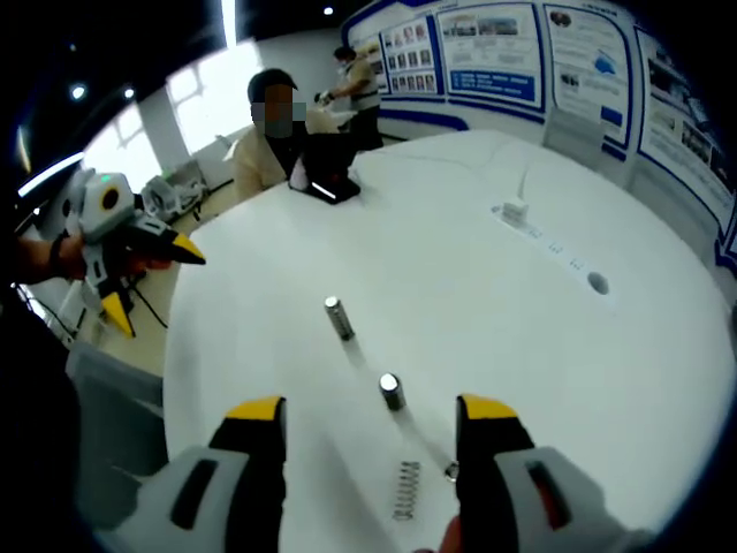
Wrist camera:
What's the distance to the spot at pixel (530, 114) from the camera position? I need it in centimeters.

130.5 cm

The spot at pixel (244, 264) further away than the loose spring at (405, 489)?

yes

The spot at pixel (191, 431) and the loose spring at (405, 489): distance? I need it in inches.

9.3 in

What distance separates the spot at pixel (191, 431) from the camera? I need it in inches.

7.1 in

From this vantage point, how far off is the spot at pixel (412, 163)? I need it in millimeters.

546 mm

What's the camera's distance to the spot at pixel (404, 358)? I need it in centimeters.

21.8 cm

